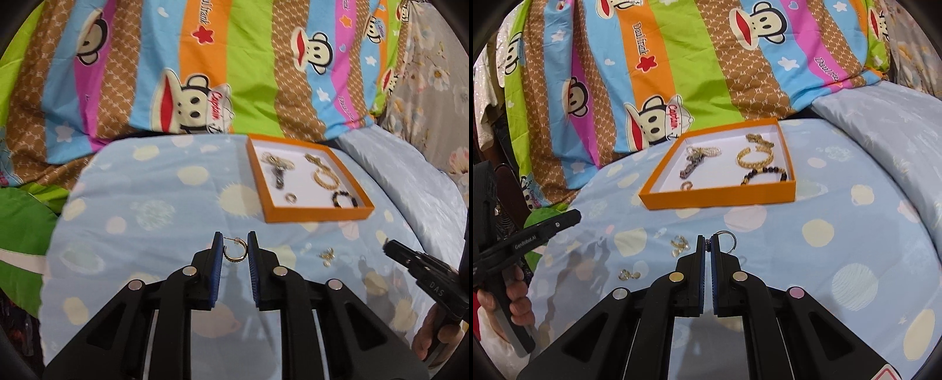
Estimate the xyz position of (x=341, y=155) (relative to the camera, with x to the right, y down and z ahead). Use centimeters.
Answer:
(31.0, -10.0, 44.9)

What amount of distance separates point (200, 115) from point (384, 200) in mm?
494

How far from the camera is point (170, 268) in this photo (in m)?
0.166

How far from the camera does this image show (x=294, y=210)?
0.218 metres

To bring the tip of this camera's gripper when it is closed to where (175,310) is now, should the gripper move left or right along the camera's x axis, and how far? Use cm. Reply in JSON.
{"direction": "left", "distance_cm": 2.1}

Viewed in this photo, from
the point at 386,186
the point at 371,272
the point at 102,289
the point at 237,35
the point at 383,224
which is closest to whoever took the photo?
the point at 102,289

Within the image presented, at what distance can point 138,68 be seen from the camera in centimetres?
33.5

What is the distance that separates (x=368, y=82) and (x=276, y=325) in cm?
97.7

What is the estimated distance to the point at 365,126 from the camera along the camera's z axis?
2.073ft

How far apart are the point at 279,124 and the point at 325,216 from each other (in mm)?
343

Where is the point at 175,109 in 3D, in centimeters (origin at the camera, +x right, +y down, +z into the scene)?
(-14.0, -19.4, 38.4)

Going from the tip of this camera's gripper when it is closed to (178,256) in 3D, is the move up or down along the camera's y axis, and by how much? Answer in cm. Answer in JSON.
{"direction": "down", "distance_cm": 3.7}

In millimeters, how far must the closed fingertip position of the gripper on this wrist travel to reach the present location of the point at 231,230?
86

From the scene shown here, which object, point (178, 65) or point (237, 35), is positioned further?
point (237, 35)

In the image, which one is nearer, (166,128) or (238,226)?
(238,226)

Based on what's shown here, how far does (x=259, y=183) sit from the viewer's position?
10.46 inches

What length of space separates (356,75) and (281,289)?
3.037 feet

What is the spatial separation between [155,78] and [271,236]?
43.2cm

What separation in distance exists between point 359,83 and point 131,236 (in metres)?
0.960

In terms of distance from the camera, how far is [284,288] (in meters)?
0.067

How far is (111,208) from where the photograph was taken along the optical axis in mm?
202

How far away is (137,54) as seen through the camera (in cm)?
31.8

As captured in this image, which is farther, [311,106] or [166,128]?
[311,106]

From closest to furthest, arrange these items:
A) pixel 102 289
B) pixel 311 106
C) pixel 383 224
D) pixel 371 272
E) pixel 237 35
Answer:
pixel 102 289 < pixel 371 272 < pixel 383 224 < pixel 237 35 < pixel 311 106

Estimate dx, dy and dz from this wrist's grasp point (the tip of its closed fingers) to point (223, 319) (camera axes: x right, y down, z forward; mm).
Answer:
(-10, 87, 7)

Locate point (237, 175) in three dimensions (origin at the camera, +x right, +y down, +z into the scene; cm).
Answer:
(0.6, -2.3, 29.2)

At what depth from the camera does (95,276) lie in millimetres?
133
